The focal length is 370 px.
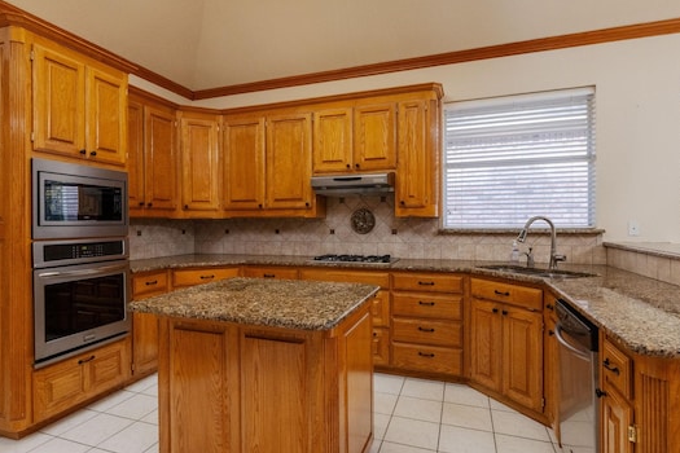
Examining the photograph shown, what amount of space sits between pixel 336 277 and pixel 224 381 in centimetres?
175

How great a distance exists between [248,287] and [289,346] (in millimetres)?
603

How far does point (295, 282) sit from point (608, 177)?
274 cm

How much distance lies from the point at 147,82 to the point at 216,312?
327 centimetres

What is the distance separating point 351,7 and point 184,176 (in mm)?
2249

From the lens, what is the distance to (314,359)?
1.43m

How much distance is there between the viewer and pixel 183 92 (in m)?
4.20

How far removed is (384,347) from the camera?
3.11 metres

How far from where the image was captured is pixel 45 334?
2152 millimetres

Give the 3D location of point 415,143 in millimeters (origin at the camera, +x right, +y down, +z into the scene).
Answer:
(660, -739, 3303)

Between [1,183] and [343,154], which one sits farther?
[343,154]

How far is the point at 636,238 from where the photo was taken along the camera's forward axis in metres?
3.04

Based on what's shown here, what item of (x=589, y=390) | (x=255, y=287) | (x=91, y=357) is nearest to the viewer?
(x=589, y=390)

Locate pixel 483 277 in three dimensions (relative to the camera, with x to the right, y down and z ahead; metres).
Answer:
(1.06, 0.38, 2.77)

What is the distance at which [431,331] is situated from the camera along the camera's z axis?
2982mm

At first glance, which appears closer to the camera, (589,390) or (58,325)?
(589,390)

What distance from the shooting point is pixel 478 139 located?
3531 mm

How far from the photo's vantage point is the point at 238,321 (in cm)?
138

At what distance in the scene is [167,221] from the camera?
4050mm

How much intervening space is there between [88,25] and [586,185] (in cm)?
434

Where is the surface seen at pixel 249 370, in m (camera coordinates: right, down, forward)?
(-0.38, 0.61, 1.52)

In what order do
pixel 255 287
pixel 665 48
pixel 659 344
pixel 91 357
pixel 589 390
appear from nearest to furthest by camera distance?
pixel 659 344
pixel 589 390
pixel 255 287
pixel 91 357
pixel 665 48

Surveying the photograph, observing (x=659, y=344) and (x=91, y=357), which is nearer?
(x=659, y=344)
